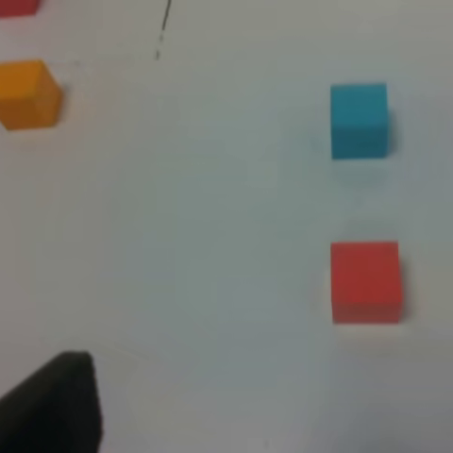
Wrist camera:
1. If the cyan cube at pixel (360,106) slid straight away from the gripper, which way would it move across this image, right or left?
Right
2. Which side edge of the frame is the red matte cube at pixel (366,273) farthest from: right or left?
Left
3. Suppose a fan blew on the red matte cube at pixel (366,273) from the side that faces away from the centre of the picture. Which way would it get pushed, left or right?
Left
4. Put a dot at the midpoint of the cyan cube at pixel (360,106) and the orange block at pixel (23,94): is the orange block at pixel (23,94) to the dot's right or left?
Left
